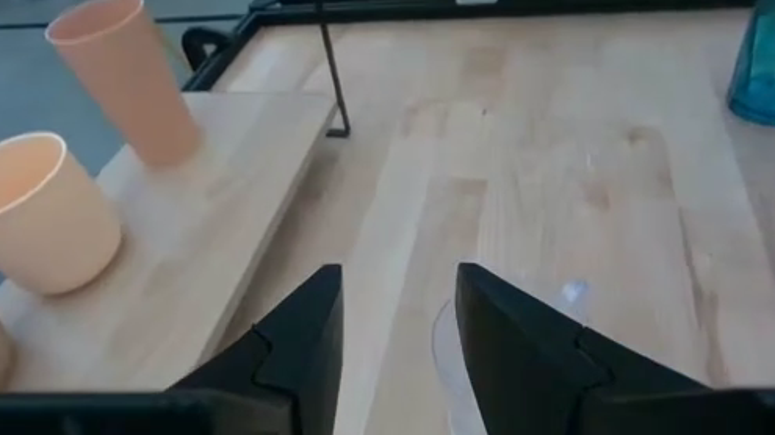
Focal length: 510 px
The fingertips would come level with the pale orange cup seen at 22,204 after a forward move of 18.3cm.
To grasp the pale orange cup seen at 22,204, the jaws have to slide left.
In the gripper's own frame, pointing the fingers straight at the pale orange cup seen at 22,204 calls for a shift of 20.8cm to the left and 4.8cm down.
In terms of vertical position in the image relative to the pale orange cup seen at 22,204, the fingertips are further down.
